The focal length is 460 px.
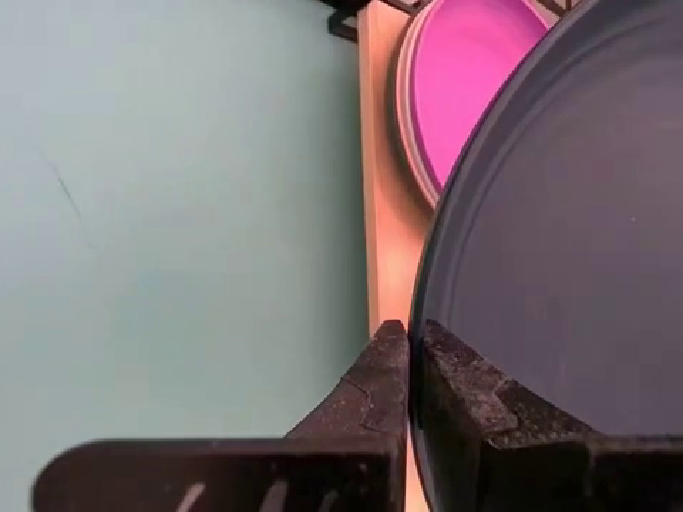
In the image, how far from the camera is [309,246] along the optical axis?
332 mm

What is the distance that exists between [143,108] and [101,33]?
0.04 m

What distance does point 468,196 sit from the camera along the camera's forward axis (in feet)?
0.36

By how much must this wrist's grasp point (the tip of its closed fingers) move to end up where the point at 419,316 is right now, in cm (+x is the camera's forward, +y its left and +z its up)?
(-1.0, 0.0, 0.7)

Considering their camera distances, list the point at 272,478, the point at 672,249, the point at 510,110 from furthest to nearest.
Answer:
1. the point at 672,249
2. the point at 510,110
3. the point at 272,478

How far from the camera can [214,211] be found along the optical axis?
0.28 m

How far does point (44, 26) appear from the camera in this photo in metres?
0.23

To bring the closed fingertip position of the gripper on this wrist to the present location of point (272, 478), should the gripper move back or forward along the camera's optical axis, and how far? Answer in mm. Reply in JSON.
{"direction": "back", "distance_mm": 73}

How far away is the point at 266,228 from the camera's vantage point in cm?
30.8

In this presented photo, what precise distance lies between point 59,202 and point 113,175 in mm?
29

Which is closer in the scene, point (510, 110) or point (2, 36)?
point (510, 110)

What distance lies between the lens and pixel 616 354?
0.13m

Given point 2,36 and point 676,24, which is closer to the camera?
point 676,24

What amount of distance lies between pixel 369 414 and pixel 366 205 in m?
0.28

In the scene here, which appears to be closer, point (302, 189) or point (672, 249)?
point (672, 249)

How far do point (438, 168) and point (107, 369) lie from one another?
229 mm

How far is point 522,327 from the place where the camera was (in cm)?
12.2

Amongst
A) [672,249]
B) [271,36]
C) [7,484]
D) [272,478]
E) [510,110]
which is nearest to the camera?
[272,478]

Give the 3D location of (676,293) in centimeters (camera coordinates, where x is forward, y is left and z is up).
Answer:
(13.2, -10.2, -1.1)

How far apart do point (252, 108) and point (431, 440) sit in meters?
0.27

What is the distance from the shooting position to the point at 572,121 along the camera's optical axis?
118mm

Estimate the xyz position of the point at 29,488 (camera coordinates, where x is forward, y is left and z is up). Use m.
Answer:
(0.227, 0.149, -0.111)

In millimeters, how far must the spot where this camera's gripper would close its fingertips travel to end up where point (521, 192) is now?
48

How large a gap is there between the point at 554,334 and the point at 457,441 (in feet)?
0.24

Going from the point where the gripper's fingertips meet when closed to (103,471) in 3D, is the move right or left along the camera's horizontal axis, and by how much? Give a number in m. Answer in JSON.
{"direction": "left", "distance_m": 0.035}

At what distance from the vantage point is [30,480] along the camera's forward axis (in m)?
0.23

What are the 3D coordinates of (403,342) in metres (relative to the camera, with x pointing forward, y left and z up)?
(0.087, -0.012, -0.016)
